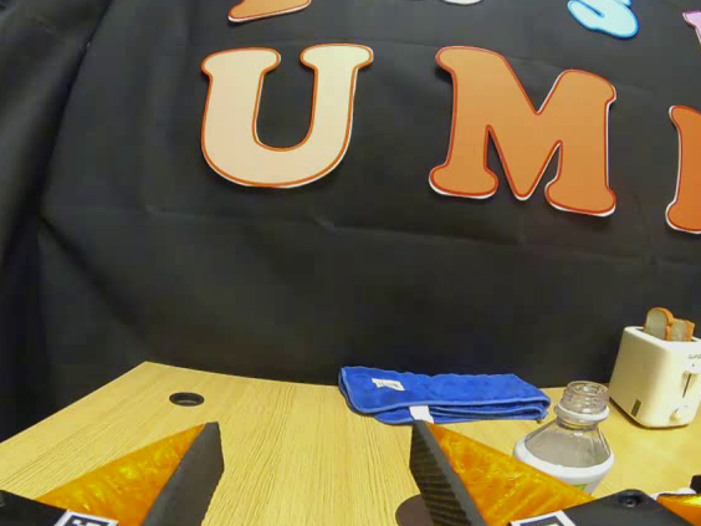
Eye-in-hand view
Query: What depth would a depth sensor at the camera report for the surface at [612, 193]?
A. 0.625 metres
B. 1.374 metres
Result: A.
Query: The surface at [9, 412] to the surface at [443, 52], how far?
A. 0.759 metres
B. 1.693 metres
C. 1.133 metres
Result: C.
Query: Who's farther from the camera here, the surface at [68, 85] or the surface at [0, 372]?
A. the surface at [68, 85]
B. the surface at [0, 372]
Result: A.
